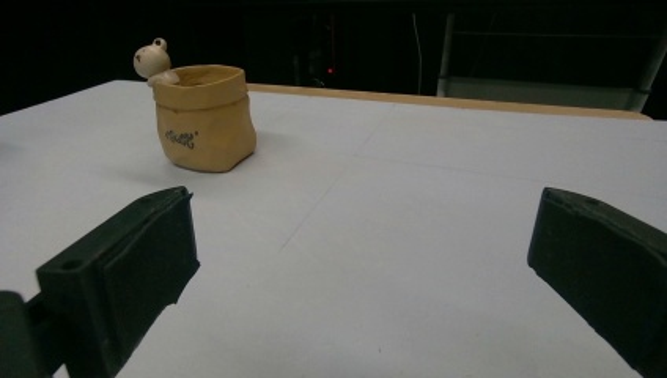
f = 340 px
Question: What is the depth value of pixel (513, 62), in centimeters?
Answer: 149.2 cm

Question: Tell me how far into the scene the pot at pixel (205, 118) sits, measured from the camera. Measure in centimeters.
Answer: 27.2 cm

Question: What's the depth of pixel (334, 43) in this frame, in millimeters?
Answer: 1966 mm

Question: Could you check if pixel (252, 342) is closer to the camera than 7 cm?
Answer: no

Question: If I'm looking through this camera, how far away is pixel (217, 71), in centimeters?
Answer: 31.4 cm

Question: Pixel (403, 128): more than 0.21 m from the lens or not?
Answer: yes

